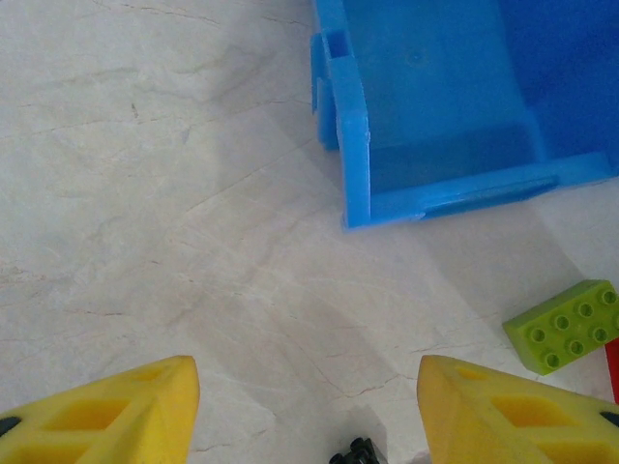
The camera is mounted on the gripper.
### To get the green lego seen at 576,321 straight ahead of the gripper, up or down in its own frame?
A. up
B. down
B

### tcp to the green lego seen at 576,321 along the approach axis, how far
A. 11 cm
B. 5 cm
A

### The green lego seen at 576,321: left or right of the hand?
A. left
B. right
B

